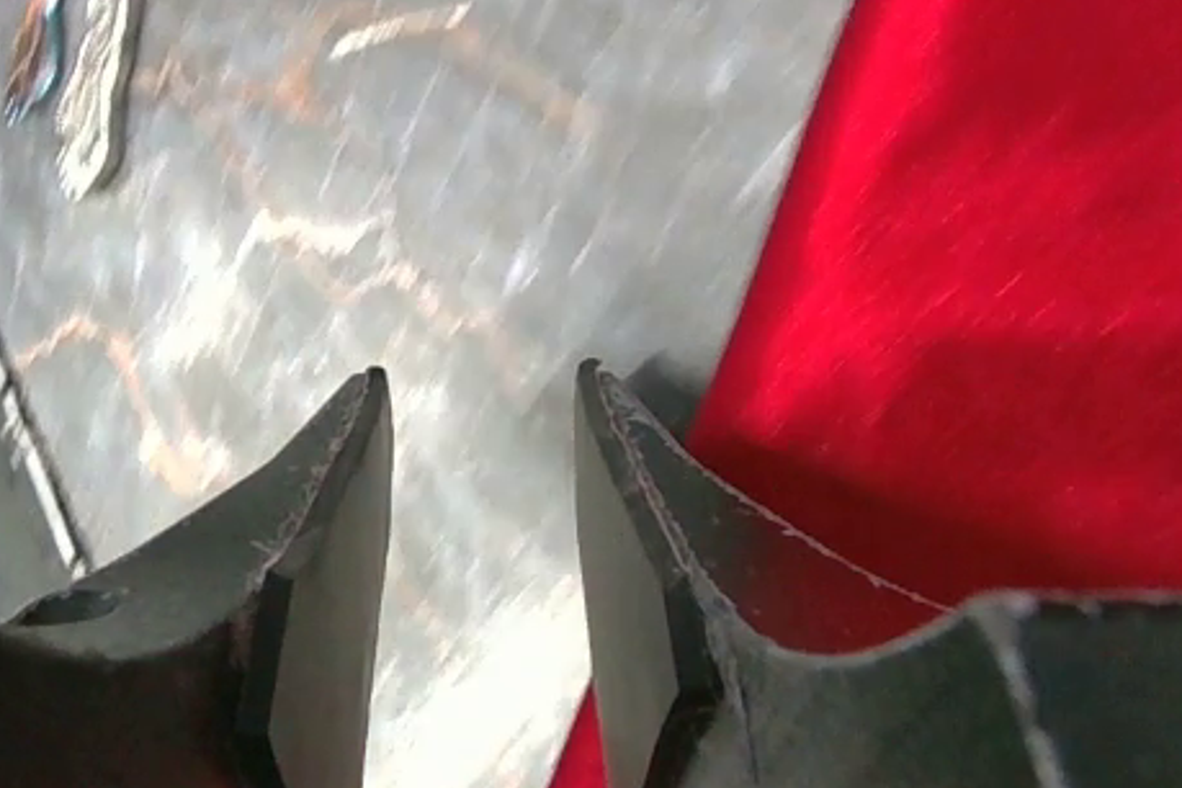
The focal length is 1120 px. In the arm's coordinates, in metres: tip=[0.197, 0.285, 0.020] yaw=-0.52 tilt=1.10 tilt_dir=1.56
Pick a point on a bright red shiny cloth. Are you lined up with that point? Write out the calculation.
Bright red shiny cloth: pixel (1162, 343)
Spot straight below the gripper: (556, 385)
Offset right in the picture ~ 0.077 m
Offset up in the picture ~ 0.008 m
Picture right, in the arm's axes = (cos(yaw), sin(yaw)) = (cos(-0.52), sin(-0.52)) = (0.868, -0.497)
Picture up, in the arm's axes = (-sin(yaw), cos(yaw)) = (0.497, 0.868)
Move = offset right * picture right + offset up * picture up = 0.077 * (0.868, -0.497) + 0.008 * (0.497, 0.868) = (0.071, -0.031) m
Goal = tip + move = (0.197, 0.285) + (0.071, -0.031) = (0.268, 0.254) m
Length of the move = sqrt(0.071**2 + (-0.031)**2) = 0.077 m
Lined up (within 0.02 m)? 0.077 >= 0.02, so no
